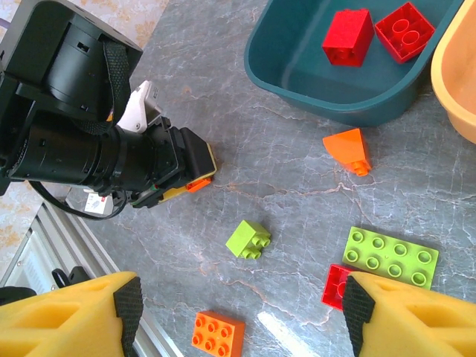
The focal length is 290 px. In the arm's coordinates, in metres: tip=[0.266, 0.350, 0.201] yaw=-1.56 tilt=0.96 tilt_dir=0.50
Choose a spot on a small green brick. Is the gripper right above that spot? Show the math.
Small green brick: at (389, 256)
Spot straight below the gripper: (366, 282)
Gap right in the picture ≈ 0.021 m
Gap up in the picture ≈ 0.018 m
Picture right, in the arm's axes = (cos(yaw), sin(yaw)) = (cos(-1.56), sin(-1.56)) = (0.011, -1.000)
Picture up, in the arm's axes = (-sin(yaw), cos(yaw)) = (1.000, 0.011)
Move = gap right × picture right + gap up × picture up = 0.021 × (0.011, -1.000) + 0.018 × (1.000, 0.011) = (0.018, -0.021) m
New position = tip + move = (0.266, 0.350) + (0.018, -0.021) = (0.284, 0.329) m
Length of the move = √(0.018² + (-0.021)²) = 0.028 m
Lined up (within 0.02 m)? 0.028 ≥ 0.02, so no
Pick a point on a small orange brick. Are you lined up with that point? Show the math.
Small orange brick: at (219, 334)
Spot straight below the gripper: (366, 282)
Gap right in the picture ≈ -0.137 m
Gap up in the picture ≈ -0.047 m
Picture right, in the arm's axes = (cos(yaw), sin(yaw)) = (cos(-1.56), sin(-1.56)) = (0.011, -1.000)
Picture up, in the arm's axes = (-sin(yaw), cos(yaw)) = (1.000, 0.011)
Move = gap right × picture right + gap up × picture up = -0.137 × (0.011, -1.000) + (-0.047) × (1.000, 0.011) = (-0.049, 0.136) m
New position = tip + move = (0.266, 0.350) + (-0.049, 0.136) = (0.217, 0.486) m
Length of the move = √((-0.049)² + 0.136²) = 0.145 m
Lined up (within 0.02 m)? 0.145 ≥ 0.02, so no
